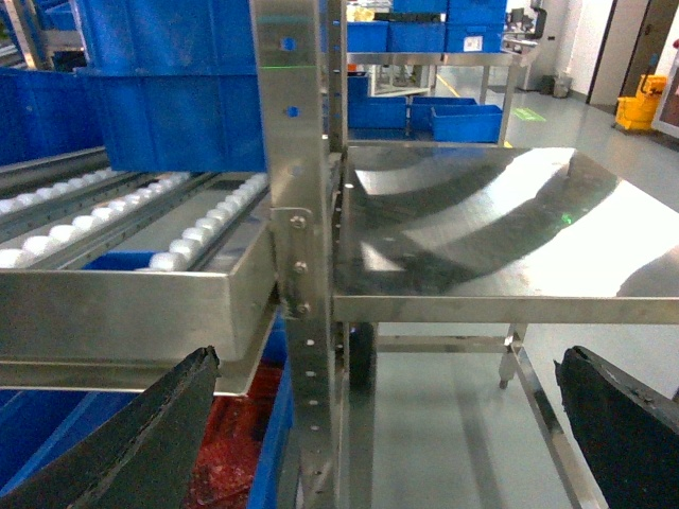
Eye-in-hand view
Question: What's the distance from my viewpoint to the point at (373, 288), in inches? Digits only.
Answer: 19.8

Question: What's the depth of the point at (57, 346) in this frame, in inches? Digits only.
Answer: 12.1

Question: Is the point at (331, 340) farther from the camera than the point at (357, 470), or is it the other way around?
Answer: point at (357, 470)

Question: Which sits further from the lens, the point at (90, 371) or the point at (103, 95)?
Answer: point at (103, 95)

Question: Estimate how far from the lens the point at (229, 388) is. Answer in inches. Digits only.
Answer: 12.5

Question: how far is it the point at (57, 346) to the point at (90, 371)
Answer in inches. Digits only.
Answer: 1.1

